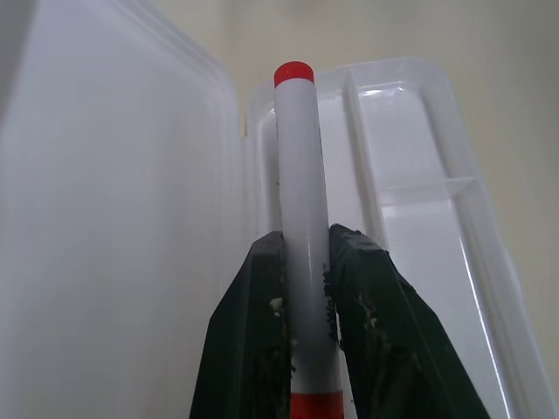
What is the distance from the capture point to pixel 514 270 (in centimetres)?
11.9

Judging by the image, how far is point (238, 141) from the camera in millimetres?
157

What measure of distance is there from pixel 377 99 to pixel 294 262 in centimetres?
10.3

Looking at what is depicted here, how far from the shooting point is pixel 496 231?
0.124m

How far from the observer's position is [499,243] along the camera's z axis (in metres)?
0.122

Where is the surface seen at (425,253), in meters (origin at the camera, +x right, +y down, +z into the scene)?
(0.054, 0.016, 0.127)

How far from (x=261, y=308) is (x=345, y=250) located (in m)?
0.025

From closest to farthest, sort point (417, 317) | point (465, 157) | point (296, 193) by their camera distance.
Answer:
point (417, 317)
point (296, 193)
point (465, 157)

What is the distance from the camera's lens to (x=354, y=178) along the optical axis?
145 millimetres

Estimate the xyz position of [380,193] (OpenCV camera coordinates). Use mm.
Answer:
(41, -7, 140)

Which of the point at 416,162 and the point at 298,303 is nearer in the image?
the point at 298,303

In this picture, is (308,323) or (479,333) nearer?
(308,323)

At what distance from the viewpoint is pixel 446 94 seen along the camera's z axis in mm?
148

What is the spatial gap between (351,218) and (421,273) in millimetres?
33

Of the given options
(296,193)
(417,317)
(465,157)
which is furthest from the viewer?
(465,157)

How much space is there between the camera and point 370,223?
0.138 m

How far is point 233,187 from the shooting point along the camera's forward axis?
0.148m

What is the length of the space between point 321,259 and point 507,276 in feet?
0.248

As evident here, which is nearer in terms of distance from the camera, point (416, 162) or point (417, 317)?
point (417, 317)

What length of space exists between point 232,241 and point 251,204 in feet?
0.055

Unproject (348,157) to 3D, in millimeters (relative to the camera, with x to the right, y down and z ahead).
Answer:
(30, -23, 149)

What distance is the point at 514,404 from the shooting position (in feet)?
0.346

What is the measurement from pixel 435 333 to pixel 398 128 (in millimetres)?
109
